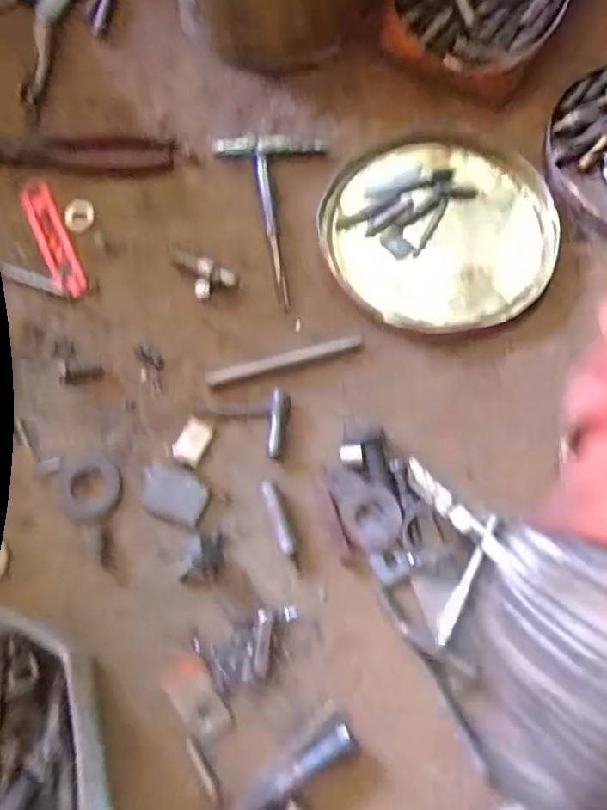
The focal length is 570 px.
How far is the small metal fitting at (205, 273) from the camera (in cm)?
46.2
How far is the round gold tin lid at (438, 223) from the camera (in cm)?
47.6
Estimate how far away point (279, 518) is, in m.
0.401
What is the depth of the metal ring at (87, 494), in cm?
42.6
